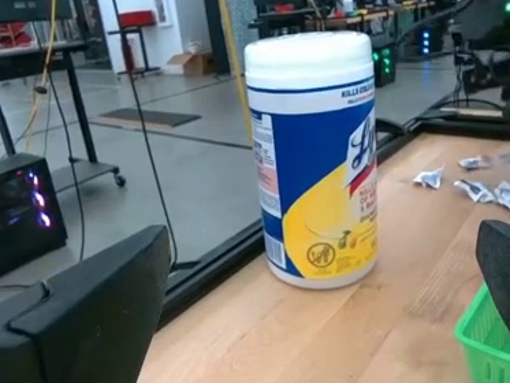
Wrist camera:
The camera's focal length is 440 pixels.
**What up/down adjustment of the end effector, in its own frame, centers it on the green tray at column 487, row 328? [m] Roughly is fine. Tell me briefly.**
You'd move 0.14 meters down.

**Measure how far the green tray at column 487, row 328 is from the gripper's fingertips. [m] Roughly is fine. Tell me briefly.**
approx 0.23 meters

